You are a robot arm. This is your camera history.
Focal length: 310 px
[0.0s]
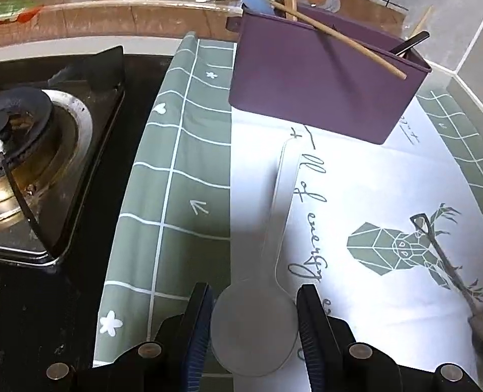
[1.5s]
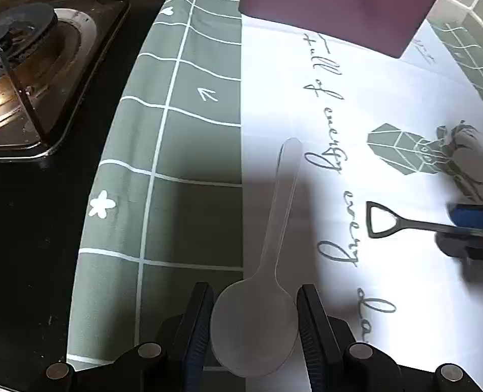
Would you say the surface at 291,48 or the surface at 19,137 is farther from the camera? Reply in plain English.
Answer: In this photo, of the surface at 291,48 and the surface at 19,137, the more distant one is the surface at 291,48.
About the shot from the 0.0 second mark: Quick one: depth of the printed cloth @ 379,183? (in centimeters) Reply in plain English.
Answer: The printed cloth @ 379,183 appears at a camera distance of 28.2 cm.
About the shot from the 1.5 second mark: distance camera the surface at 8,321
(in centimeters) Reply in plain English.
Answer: The depth at the surface at 8,321 is 11.3 cm.
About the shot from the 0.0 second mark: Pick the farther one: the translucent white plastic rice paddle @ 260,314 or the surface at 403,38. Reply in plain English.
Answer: Of the pair the translucent white plastic rice paddle @ 260,314 and the surface at 403,38, the one farther out is the surface at 403,38.
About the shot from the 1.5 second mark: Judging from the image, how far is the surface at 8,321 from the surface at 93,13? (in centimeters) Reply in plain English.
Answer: A straight line from the surface at 8,321 to the surface at 93,13 would be 26.2 cm long.
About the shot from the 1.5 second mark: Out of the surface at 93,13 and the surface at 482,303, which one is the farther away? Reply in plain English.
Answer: Of the surface at 93,13 and the surface at 482,303, the one farther from the camera is the surface at 93,13.
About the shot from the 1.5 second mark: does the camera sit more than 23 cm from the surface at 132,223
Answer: No
